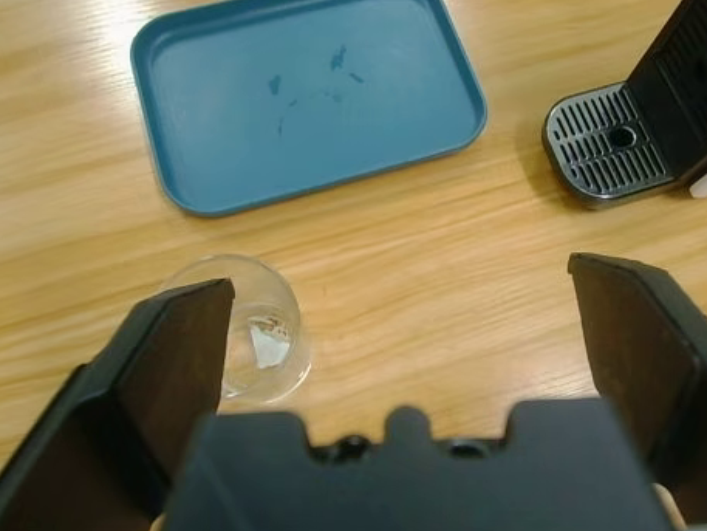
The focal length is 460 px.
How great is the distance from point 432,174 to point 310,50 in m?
0.138

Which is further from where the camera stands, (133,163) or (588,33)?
(588,33)

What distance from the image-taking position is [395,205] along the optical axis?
333mm

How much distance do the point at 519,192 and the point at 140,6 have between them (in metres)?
0.329

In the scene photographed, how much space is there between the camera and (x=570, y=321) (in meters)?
0.299

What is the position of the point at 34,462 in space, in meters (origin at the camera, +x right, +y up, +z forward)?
(-0.044, -0.027, 0.064)

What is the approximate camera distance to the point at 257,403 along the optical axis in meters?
0.287

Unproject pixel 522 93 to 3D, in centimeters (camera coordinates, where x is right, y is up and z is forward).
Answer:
(13.1, 13.3, 36.3)

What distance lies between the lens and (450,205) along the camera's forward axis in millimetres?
332

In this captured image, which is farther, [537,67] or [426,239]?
[537,67]

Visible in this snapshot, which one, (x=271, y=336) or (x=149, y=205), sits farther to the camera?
(x=149, y=205)

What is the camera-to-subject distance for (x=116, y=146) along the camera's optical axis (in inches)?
13.95

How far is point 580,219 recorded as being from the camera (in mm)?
325

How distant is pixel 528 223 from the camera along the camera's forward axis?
0.325 m

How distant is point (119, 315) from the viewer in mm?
311

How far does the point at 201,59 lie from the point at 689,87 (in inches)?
13.33

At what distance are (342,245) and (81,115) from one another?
8.47 inches

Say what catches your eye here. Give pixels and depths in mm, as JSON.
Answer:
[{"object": "cup", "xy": [262, 346], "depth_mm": 297}, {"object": "drip tray", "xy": [604, 146], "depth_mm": 318}]
